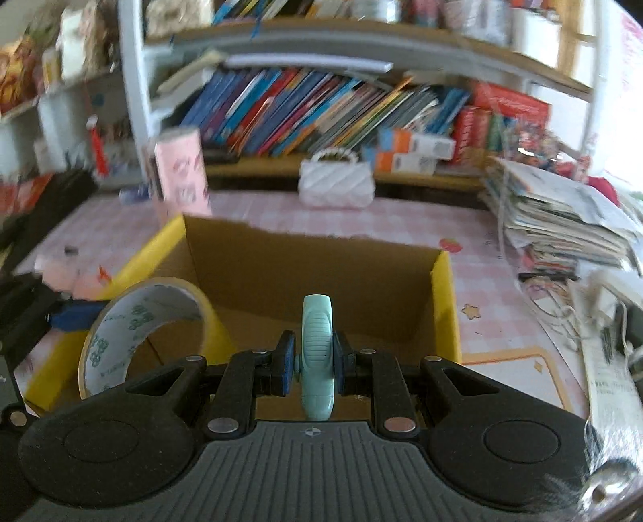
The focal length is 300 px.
Operator: Which object has the greater depth, the surface at (213,282) or the surface at (336,124)?
Robot: The surface at (336,124).
Operator: Which object has the greater depth, the surface at (288,125) or the surface at (494,311)?
Robot: The surface at (288,125).
Operator: Which object has the greater depth, the surface at (191,310) or the surface at (504,214)?
Robot: The surface at (504,214).
Operator: Along the viewing direction, how far away is the surface at (239,233)? Roughly is fine. Write numbers in words.
Robot: Twenty-six centimetres.
Operator: How distant is the surface at (494,311) from the surface at (213,282)? Roughly is fine. Write numbers in words.
Robot: Thirty-four centimetres.
